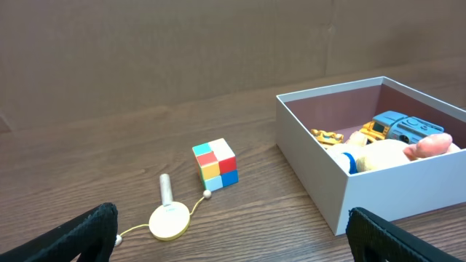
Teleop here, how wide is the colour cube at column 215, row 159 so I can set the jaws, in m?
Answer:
The colour cube at column 215, row 159: about 0.051 m.
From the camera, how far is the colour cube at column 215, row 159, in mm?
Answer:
Estimated at 319 mm.
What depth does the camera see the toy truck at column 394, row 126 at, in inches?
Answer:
Roughly 12.3 in.
